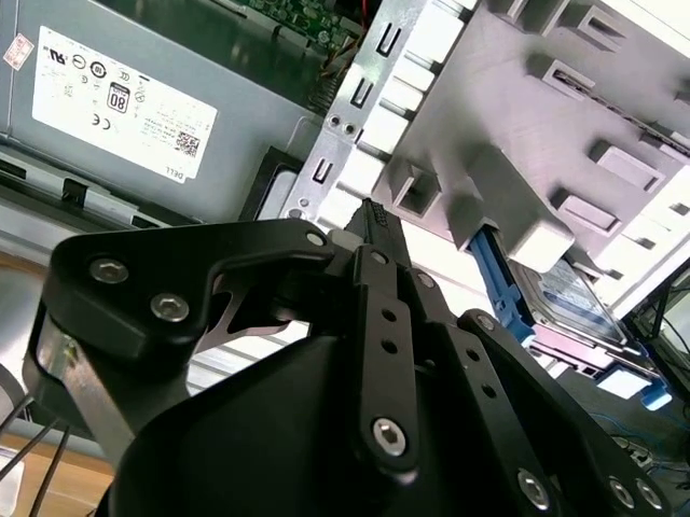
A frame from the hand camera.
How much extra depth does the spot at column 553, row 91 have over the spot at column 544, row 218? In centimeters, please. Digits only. 9.1
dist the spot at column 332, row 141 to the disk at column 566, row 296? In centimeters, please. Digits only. 21.3
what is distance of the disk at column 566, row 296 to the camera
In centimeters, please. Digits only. 29.8
